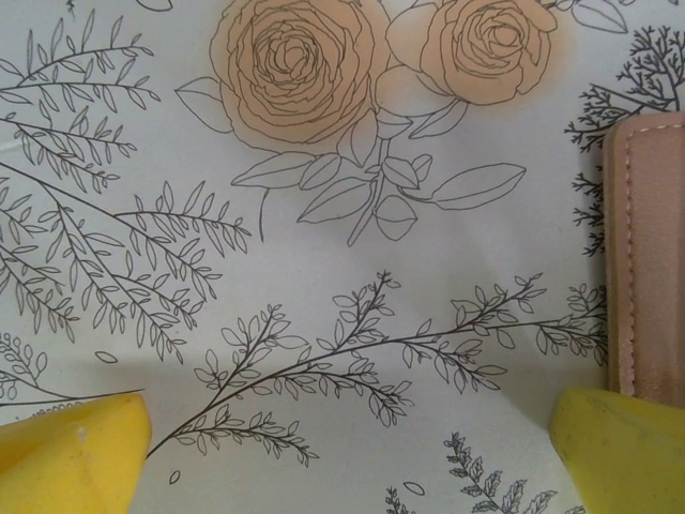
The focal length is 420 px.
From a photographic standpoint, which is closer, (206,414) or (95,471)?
(95,471)

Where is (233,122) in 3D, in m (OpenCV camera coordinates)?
(-0.026, -0.031, 0.095)

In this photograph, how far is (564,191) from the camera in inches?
3.50

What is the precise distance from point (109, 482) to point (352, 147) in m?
0.084

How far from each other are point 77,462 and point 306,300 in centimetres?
5.1

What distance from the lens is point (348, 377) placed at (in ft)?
0.316

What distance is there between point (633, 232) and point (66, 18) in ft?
0.442

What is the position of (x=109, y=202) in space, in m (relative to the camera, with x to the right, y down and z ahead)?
(-0.056, -0.013, 0.099)

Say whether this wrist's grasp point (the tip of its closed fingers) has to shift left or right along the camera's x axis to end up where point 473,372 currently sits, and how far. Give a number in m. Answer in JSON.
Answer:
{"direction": "right", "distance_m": 0.027}

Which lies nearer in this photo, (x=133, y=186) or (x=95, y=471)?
(x=95, y=471)

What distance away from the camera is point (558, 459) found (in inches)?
3.66

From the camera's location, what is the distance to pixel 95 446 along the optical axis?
0.076 metres

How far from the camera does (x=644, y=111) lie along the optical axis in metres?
0.086

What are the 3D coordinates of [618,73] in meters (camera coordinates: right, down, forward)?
(0.057, -0.039, 0.086)

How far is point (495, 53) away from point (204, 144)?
6.7 centimetres

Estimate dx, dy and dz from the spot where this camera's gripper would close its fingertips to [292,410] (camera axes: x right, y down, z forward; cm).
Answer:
(-1.4, 0.2, 0.4)

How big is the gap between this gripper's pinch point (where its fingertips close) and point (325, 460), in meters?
0.016

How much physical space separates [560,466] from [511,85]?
8.5 centimetres

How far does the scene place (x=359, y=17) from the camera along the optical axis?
0.091 meters

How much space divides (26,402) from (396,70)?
121 mm

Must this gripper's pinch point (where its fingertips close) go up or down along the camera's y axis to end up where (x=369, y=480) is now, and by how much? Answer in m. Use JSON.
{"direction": "down", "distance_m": 0.018}

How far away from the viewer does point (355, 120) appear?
0.302 ft

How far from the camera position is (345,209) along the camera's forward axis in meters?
0.094

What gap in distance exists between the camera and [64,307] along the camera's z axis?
0.102 metres
